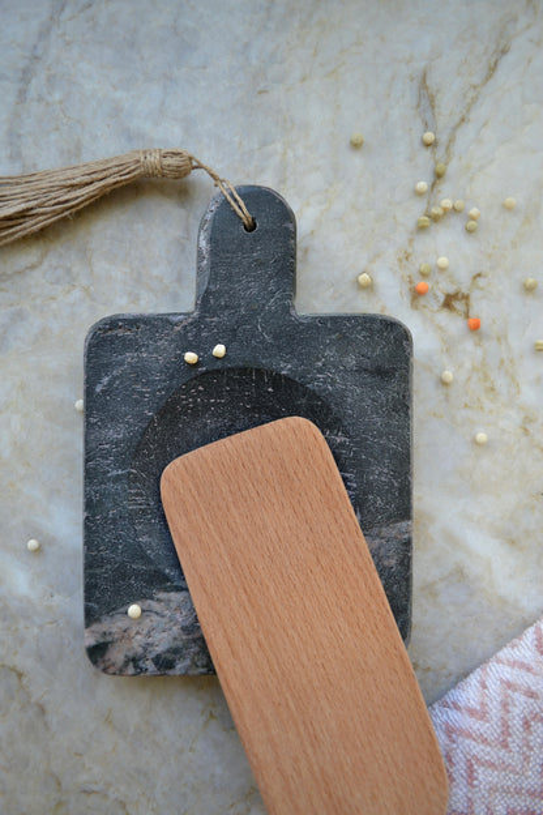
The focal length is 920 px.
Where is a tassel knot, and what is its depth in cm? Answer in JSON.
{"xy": [165, 163], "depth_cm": 34.2}
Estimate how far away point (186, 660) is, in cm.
32.1
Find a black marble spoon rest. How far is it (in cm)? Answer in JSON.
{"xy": [222, 406], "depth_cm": 32.8}
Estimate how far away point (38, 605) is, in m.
0.353
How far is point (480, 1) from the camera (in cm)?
35.6
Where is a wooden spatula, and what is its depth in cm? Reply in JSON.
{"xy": [303, 626], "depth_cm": 30.0}
